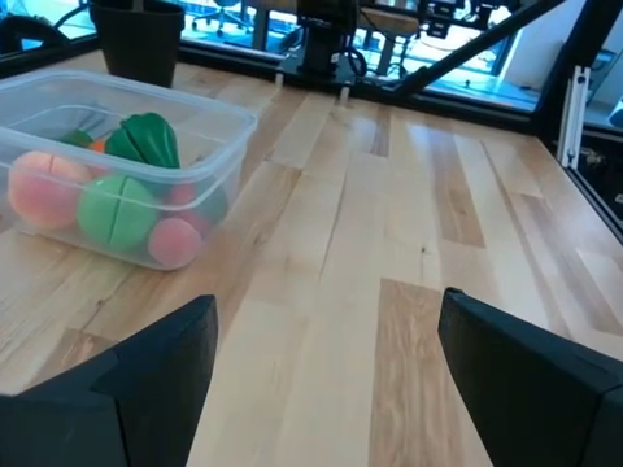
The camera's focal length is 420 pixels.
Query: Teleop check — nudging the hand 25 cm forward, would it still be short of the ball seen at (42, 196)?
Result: No.
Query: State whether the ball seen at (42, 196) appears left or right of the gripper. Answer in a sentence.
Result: In this image, the ball seen at (42, 196) sits on the gripper's left.
